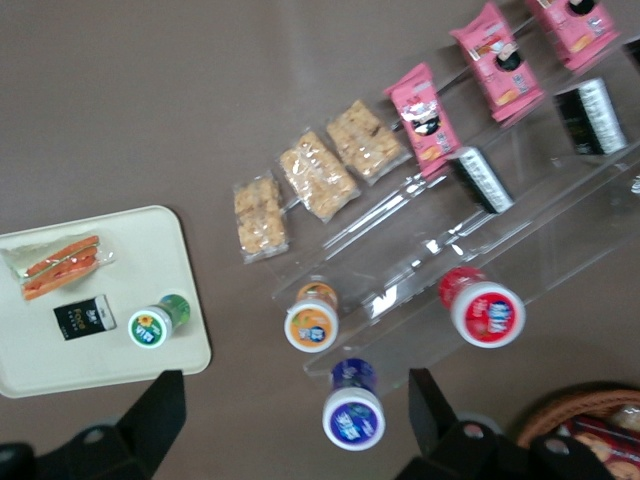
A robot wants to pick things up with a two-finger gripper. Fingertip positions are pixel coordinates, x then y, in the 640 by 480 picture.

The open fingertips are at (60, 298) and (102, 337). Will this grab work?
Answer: Yes

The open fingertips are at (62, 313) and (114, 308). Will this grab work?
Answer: Yes

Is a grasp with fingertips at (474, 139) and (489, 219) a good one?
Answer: Yes

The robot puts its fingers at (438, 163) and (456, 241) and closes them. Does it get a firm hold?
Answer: No

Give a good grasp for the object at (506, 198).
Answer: [[455, 194], [496, 166]]

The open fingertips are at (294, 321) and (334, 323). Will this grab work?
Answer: No

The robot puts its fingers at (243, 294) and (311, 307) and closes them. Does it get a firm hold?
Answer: No

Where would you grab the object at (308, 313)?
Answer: [[281, 307], [347, 328]]

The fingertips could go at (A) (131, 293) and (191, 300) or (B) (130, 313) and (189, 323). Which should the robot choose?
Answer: B

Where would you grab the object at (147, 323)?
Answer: [[142, 299], [175, 342]]

